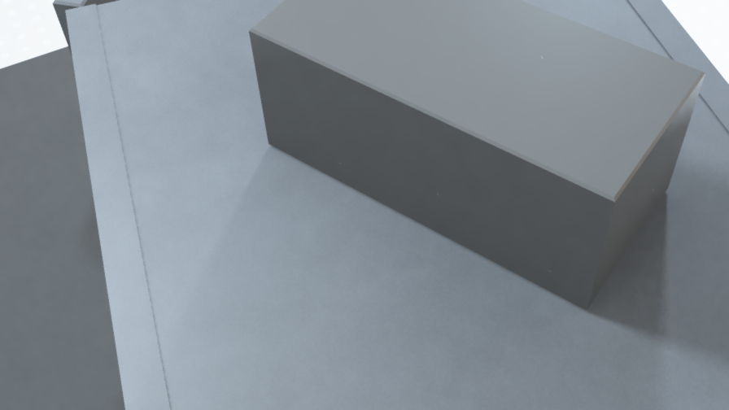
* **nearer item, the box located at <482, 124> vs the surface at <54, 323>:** the box located at <482, 124>
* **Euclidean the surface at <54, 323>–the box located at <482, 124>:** 20 inches
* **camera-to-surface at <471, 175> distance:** 11 inches
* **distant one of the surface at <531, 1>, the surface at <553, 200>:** the surface at <531, 1>
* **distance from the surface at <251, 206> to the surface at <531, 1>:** 6 inches
